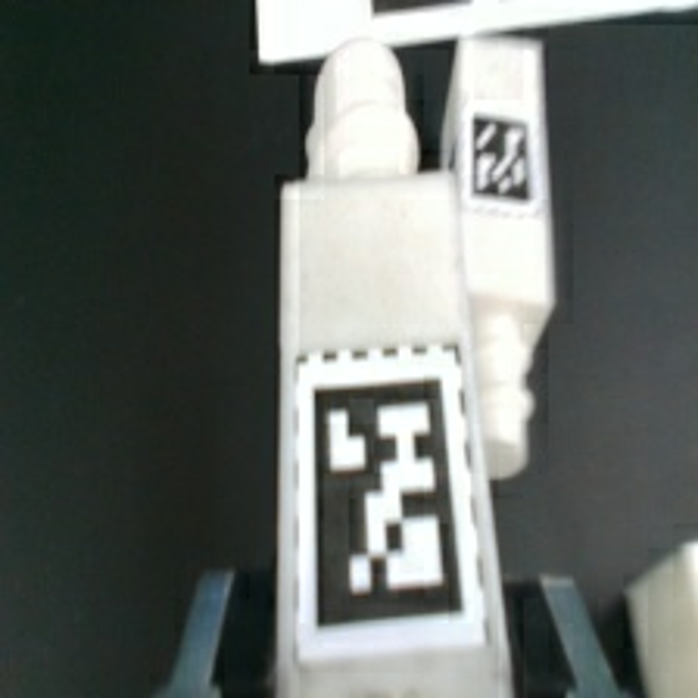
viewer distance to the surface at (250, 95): 204 mm.
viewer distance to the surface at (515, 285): 150 mm.
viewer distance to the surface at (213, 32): 213 mm.
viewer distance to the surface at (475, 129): 165 mm.
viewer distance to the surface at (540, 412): 170 mm.
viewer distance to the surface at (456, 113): 173 mm.
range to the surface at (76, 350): 171 mm.
